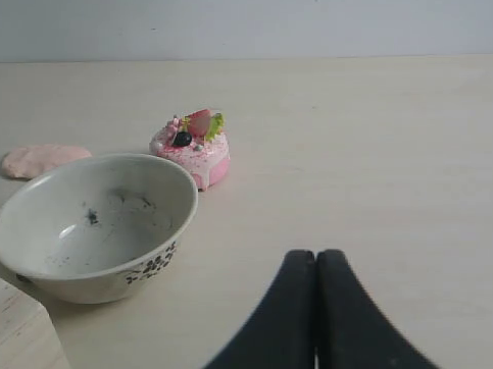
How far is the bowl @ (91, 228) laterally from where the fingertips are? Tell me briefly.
Should be 16.0 centimeters to the left.
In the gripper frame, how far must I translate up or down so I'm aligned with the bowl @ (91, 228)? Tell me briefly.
You'd move 11.2 centimeters down.
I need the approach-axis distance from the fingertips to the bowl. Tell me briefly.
Looks like 22.8 centimeters.
